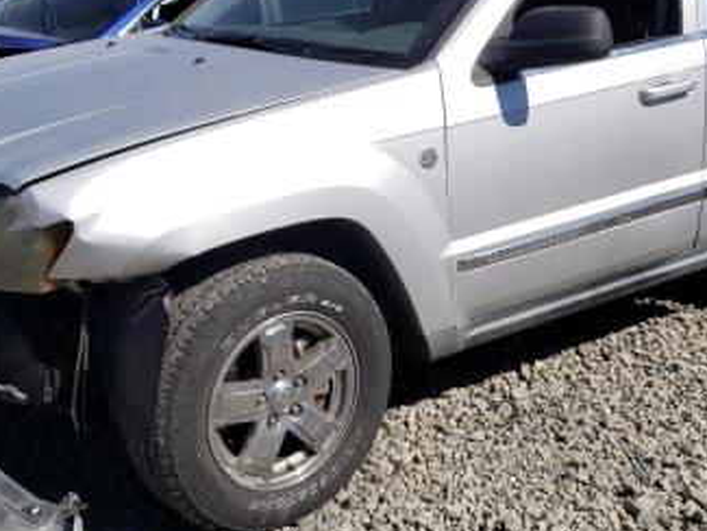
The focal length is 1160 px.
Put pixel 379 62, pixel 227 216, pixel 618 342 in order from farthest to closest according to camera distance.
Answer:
pixel 618 342
pixel 379 62
pixel 227 216

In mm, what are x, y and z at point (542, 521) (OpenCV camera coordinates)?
(575, 774, 3545)

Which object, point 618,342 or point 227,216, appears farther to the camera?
point 618,342

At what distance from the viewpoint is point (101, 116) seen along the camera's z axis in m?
3.34

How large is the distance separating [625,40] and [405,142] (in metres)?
1.20

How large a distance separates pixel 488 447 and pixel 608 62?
4.55 feet

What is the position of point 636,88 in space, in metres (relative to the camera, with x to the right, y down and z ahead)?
(0.99, -0.62, 4.00)

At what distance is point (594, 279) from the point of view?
4.12 m

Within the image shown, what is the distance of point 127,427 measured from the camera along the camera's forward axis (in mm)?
3169

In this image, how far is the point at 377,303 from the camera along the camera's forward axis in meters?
3.65

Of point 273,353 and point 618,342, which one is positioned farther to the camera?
point 618,342

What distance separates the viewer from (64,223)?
2.92m

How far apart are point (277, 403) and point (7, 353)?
2.50 feet

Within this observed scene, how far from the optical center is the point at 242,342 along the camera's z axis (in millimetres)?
3203

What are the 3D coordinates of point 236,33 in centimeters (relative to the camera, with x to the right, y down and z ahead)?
(-43, -85, 423)

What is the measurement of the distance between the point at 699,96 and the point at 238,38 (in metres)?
1.70

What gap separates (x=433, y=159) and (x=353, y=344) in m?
0.61

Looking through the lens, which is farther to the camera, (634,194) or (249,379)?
(634,194)

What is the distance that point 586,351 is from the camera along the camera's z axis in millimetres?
4734

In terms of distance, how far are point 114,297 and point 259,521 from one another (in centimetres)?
80

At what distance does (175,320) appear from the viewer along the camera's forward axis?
309 centimetres

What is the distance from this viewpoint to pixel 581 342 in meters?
4.83

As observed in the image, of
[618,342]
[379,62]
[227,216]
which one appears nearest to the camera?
[227,216]
